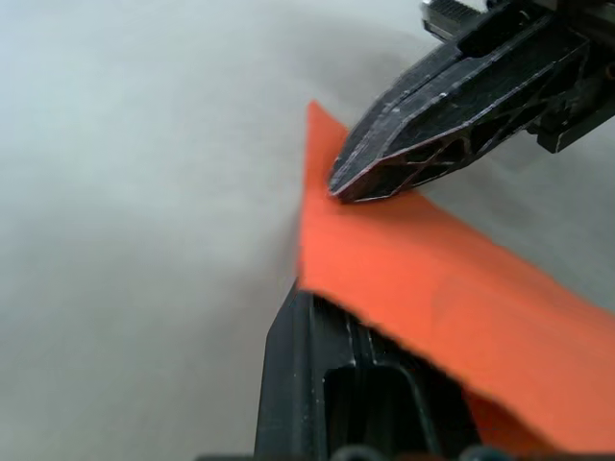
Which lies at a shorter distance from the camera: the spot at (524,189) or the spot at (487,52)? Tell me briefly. Pretty sure it's the spot at (487,52).
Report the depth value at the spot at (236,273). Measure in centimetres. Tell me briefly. About 10.4 cm.
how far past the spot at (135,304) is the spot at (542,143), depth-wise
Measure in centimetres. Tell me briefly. Around 2.3 cm, I think.
